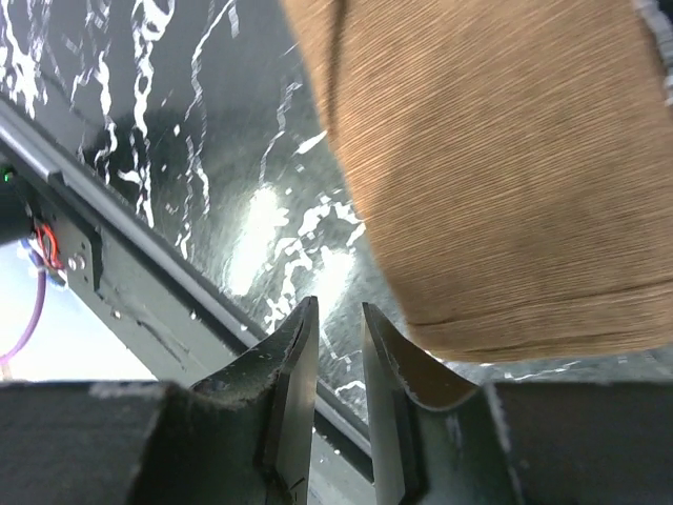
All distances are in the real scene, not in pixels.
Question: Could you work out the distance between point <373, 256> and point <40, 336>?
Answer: 554 mm

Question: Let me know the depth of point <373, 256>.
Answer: 180 mm

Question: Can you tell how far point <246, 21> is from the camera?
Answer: 167 mm

